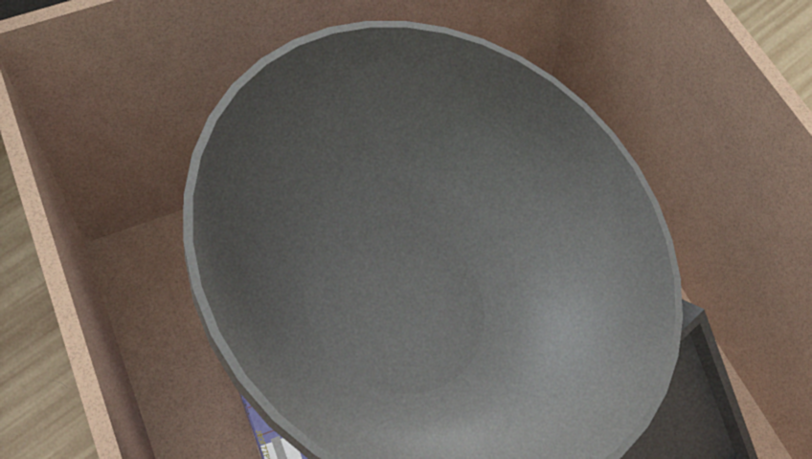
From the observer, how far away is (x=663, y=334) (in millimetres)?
407

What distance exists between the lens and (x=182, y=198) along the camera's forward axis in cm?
59.5

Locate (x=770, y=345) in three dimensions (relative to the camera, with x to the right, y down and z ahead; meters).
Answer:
(0.173, 0.055, 0.516)

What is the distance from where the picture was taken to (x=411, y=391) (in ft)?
1.367

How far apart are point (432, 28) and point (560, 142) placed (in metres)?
0.072

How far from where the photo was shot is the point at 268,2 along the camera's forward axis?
1.642ft

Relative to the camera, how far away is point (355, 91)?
1.429 ft

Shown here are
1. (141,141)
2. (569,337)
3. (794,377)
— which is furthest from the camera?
(141,141)

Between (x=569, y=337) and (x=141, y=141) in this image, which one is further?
(x=141, y=141)

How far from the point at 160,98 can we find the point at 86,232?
0.342 feet

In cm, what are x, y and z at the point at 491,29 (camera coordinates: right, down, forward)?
(4.6, -10.9, 58.7)

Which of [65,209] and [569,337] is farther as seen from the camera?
[65,209]

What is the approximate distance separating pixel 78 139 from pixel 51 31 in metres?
0.074

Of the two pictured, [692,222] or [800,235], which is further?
[692,222]

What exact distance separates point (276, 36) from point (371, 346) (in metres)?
0.179

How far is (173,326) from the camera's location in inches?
22.29

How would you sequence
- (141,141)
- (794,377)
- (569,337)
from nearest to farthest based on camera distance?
(569,337) → (794,377) → (141,141)

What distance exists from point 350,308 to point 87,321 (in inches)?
4.00

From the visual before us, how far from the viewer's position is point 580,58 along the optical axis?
0.604m

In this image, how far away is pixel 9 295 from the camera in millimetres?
577

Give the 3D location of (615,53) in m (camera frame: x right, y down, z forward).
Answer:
(0.109, -0.092, 0.563)

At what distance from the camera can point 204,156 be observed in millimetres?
370

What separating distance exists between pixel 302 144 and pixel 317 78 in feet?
0.089
